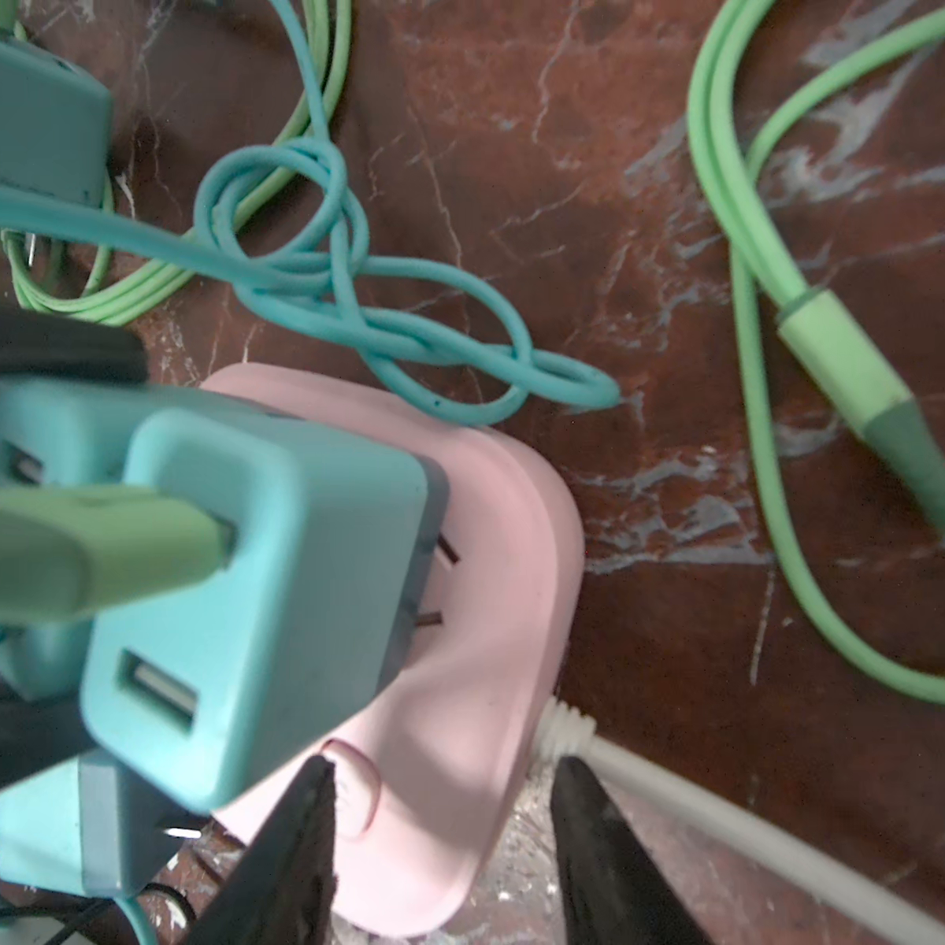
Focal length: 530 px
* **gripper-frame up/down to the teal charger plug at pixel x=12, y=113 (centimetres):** up 10.5
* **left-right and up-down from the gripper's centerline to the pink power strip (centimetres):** right 0.0 and up 0.4
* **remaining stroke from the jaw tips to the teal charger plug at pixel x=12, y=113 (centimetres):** 11.4
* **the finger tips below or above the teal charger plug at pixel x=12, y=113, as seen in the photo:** below
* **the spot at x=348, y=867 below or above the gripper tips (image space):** below
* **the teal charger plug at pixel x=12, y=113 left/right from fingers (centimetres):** left 11.6
